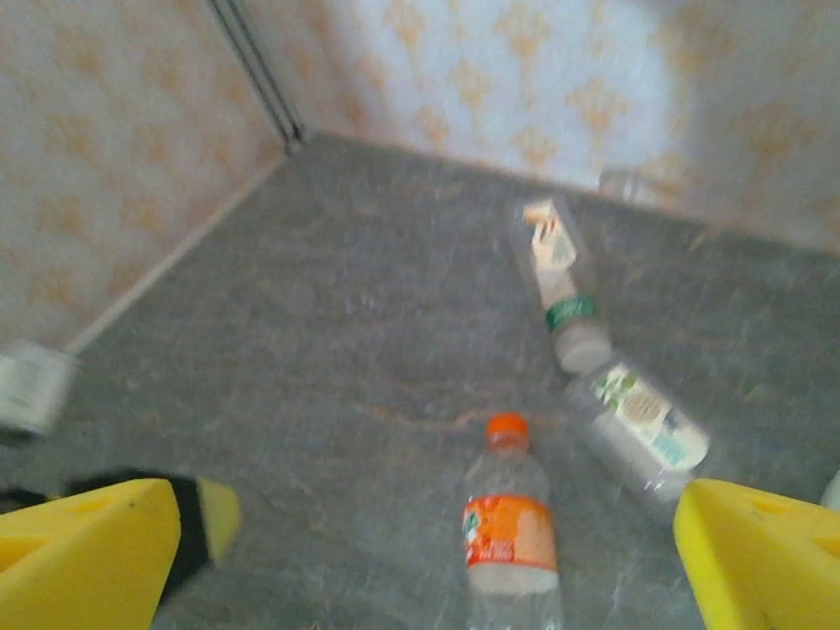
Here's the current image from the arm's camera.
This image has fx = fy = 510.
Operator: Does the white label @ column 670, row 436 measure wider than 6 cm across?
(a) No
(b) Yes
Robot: (a) No
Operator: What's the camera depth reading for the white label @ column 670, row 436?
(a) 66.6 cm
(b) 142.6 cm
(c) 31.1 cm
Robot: (c) 31.1 cm
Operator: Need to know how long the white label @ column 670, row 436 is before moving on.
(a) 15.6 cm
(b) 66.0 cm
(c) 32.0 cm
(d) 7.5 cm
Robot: (d) 7.5 cm
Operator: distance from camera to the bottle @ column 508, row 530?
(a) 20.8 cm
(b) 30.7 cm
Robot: (b) 30.7 cm
